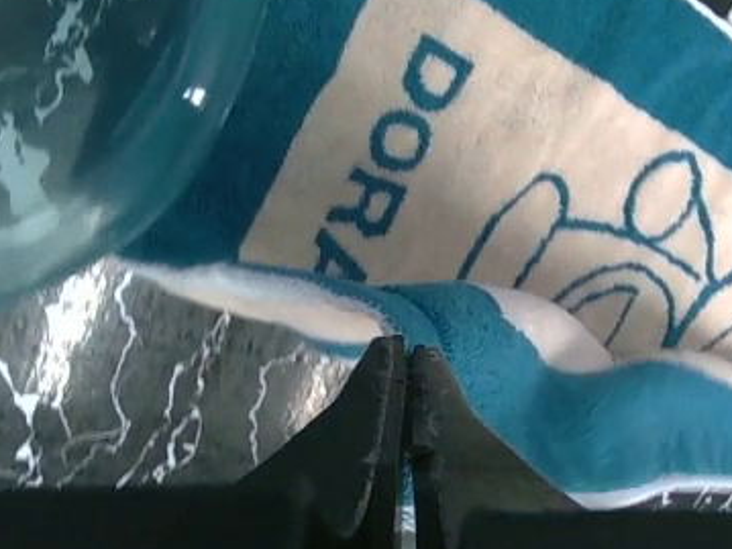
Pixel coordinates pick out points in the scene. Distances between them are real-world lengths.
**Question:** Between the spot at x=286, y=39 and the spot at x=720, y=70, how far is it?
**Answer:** roughly 20.4 cm

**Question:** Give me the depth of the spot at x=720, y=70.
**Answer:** 34.5 cm or so.

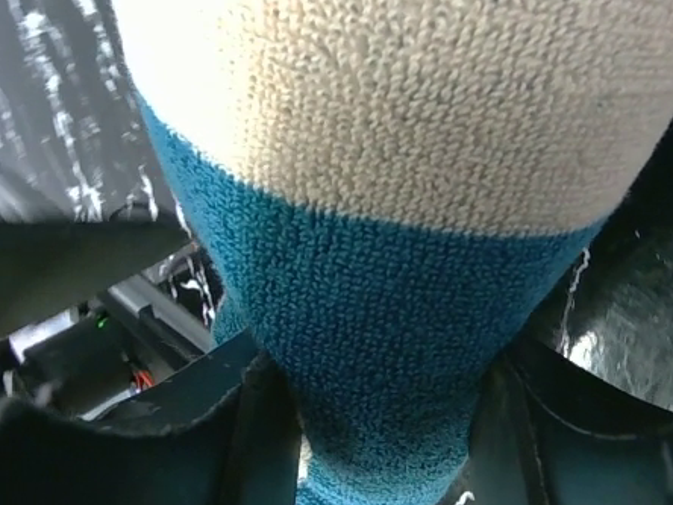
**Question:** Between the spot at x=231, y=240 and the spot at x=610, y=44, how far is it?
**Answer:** roughly 5.7 cm

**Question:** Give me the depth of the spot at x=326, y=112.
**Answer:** 6.7 cm or so.

